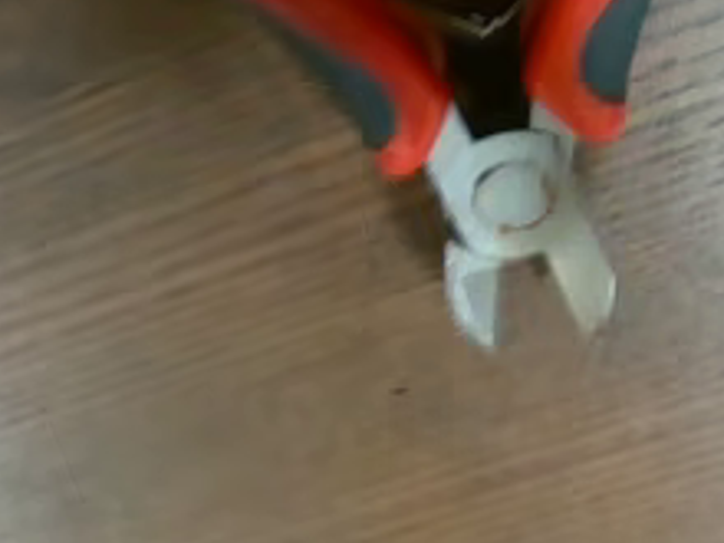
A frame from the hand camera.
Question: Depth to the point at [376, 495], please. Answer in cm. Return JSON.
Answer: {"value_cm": 14.2}

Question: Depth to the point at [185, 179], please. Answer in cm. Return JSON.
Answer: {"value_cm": 11.2}

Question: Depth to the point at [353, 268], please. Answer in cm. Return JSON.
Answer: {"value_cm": 12.0}

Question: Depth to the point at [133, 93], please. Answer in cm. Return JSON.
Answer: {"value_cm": 10.6}

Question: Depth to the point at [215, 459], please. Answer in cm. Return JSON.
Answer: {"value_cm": 13.8}

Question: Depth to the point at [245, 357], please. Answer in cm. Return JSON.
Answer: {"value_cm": 12.7}

